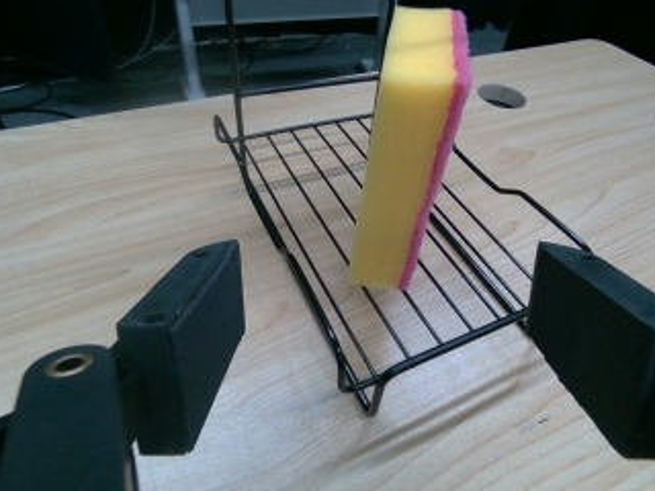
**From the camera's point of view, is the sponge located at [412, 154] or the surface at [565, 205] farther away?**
the surface at [565, 205]

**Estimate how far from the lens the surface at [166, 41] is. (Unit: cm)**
170.1 centimeters

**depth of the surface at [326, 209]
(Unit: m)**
0.308 meters

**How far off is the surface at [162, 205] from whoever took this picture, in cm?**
30.0 centimeters

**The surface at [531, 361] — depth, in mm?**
236 millimeters

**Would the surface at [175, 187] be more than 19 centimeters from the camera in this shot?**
yes

